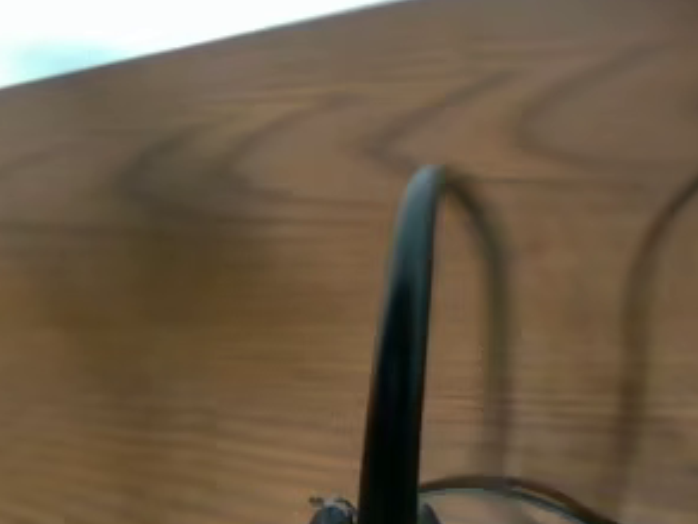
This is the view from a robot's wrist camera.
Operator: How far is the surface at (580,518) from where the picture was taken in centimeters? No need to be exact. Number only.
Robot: 39
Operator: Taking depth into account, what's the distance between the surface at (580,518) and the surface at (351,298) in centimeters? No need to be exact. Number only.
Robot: 18
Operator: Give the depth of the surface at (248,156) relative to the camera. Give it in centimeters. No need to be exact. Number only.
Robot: 54
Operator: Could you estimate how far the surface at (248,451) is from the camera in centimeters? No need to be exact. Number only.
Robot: 48
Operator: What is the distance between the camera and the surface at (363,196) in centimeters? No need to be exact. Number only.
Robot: 49
